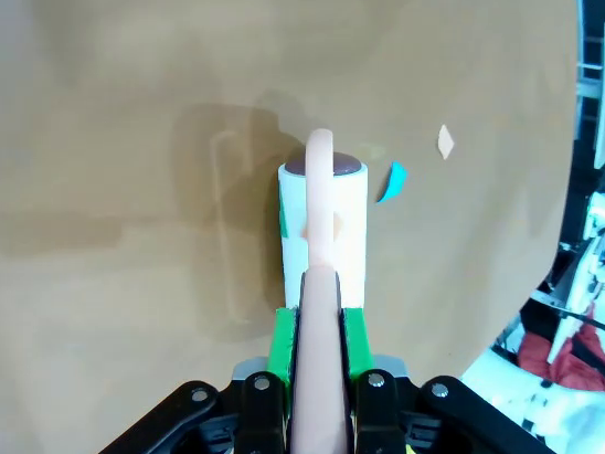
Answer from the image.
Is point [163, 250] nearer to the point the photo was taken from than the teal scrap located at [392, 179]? Yes.
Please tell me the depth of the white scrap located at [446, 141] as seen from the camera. 32 cm.
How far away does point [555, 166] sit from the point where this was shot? 58 cm.
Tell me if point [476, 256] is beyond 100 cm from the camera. No.
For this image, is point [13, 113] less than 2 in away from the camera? No.
